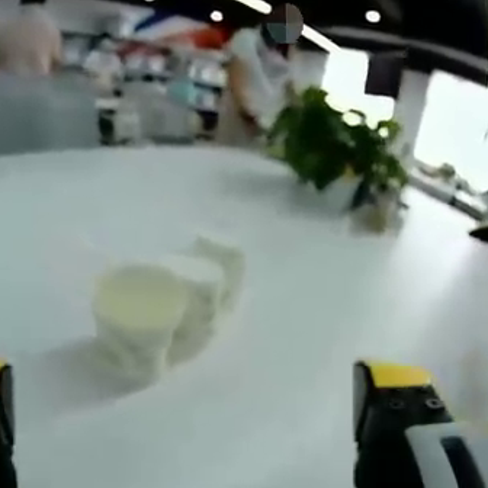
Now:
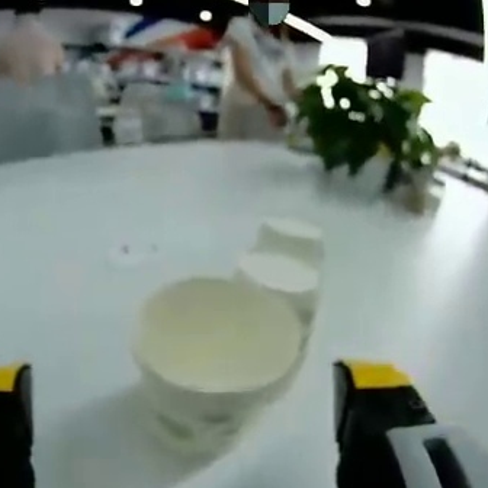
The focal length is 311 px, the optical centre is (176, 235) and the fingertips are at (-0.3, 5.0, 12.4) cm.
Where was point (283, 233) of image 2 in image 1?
[215, 242]
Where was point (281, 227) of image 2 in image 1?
[213, 237]
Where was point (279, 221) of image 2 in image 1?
[226, 231]
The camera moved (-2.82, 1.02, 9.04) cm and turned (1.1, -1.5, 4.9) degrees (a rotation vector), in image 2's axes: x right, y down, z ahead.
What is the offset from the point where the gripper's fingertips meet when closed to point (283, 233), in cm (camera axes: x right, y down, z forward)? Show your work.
Match in image 1: (215, 242)
Lens distortion: too large to triangulate
Estimated depth ≈ 21.9 cm
Right of the camera ≈ 7.9 cm
Down from the camera ≈ -0.2 cm
Offset = (right, down, depth) − fingertips = (7.9, -0.2, 21.9) − (-0.3, 5.0, 12.4) = (8.2, -5.2, 9.5) cm
Between the fingers? no
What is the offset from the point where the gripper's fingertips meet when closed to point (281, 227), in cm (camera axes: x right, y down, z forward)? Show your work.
Match in image 1: (213, 237)
Lens distortion: small
With the camera's turn undone = (213, 237) rotated by (-1.1, 1.5, -4.9) degrees = (222, 239)
Parallax in x = 222 − 281 = -59 px
Pixels from centre = 222 − 176 = 46 px
Depth = (focal length × move right − pixels from centre × move ahead) ÷ parallax = (311 × (-2.82) − 46 × 9.04) ÷ (-59) = (-877.02 − 415.84) ÷ (-59) = -1292.86 ÷ (-59) = 21.9 cm
Right of the camera ≈ 7.7 cm
Down from the camera ≈ -0.6 cm
Offset = (right, down, depth) − fingertips = (7.7, -0.6, 21.9) − (-0.3, 5.0, 12.4) = (8.0, -5.6, 9.5) cm
Between the fingers? no
